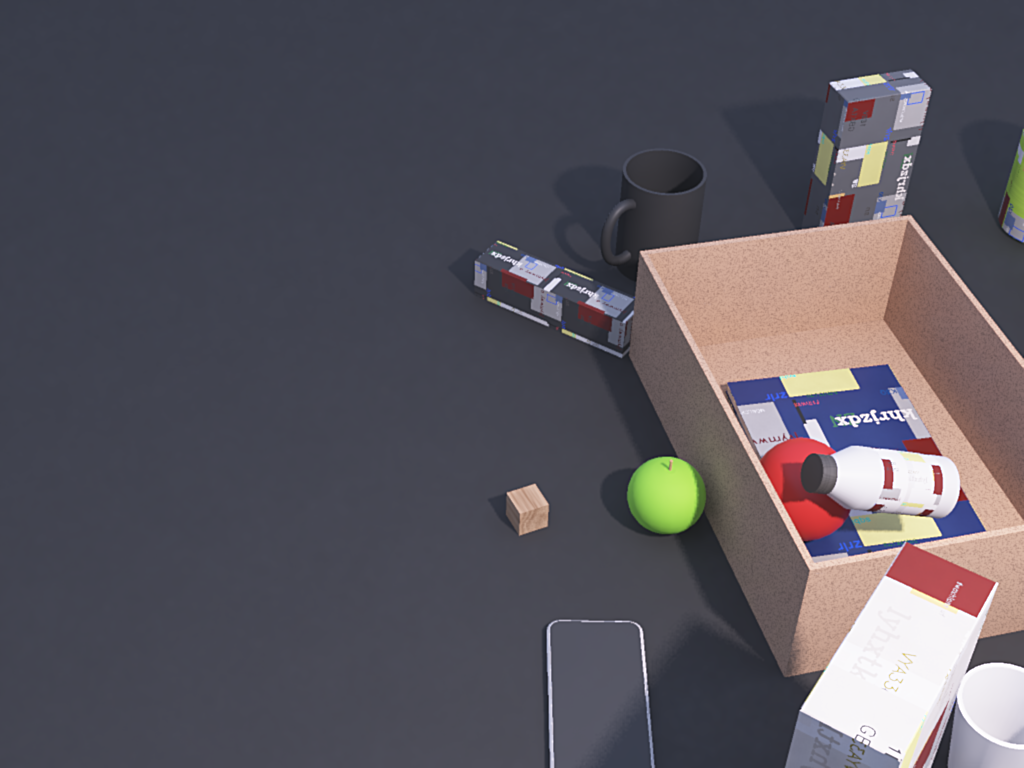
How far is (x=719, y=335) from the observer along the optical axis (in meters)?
1.394

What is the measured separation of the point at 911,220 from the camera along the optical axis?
1.357m

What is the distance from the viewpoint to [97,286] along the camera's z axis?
1446 mm

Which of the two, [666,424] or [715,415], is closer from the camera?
[715,415]

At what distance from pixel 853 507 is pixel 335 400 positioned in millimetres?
471

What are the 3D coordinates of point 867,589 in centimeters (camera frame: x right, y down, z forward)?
(25.4, 14.7, 106.8)

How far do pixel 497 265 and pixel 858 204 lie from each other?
371mm

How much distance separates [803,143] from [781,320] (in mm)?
351

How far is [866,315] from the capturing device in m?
1.426

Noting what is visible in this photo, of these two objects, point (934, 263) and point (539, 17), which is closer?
point (934, 263)

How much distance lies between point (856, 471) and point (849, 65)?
2.782 feet

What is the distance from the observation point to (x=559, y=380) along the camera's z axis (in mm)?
1361

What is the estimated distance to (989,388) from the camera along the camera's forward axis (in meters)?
1.262

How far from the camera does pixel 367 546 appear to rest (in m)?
1.202

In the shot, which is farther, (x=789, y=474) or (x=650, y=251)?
(x=650, y=251)

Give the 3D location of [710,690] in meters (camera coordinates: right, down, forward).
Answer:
(0.147, 0.227, 1.104)

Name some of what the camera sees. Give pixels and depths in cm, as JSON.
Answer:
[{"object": "mug", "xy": [654, 210], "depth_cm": 141.2}, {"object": "box", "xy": [866, 149], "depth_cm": 144.1}]

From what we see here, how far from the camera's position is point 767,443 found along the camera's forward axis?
1285 mm
